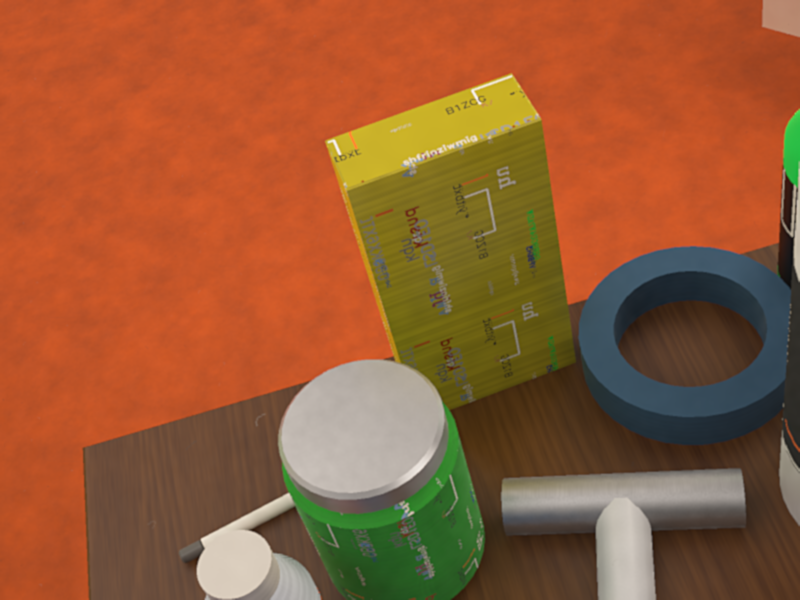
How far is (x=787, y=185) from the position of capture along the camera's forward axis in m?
0.589

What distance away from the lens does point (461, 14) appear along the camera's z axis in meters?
1.997

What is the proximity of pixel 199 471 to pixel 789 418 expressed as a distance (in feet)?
0.998

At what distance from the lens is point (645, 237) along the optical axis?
1601mm

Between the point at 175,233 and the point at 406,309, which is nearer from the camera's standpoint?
the point at 406,309

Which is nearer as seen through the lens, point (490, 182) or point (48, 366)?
point (490, 182)

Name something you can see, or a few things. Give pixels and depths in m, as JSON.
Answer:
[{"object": "box", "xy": [461, 239], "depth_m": 0.560}]

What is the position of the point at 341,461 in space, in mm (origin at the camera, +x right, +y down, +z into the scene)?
(-24, 67, 508)

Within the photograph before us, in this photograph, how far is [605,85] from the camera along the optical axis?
1.813 meters

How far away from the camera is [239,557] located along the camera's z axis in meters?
0.479

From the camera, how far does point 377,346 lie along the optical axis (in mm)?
1568

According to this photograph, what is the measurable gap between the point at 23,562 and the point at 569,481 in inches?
41.38

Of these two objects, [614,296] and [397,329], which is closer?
[397,329]

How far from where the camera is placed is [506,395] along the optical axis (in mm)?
646

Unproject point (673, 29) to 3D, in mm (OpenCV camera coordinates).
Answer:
(417, -412, 1867)

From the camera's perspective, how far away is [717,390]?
1.947ft

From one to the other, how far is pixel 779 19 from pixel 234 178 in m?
0.802

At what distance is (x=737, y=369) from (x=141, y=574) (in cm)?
32.0
